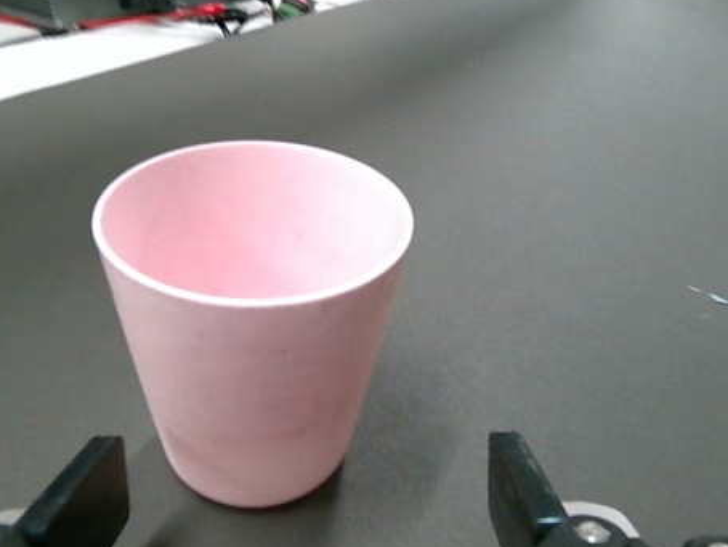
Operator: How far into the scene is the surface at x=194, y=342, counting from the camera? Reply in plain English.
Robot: Roughly 12.8 cm from the viewpoint.
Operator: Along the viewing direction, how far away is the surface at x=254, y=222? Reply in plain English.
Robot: Maybe 18.3 cm.
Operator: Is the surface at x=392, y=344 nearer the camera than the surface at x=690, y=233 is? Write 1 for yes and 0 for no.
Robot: 1
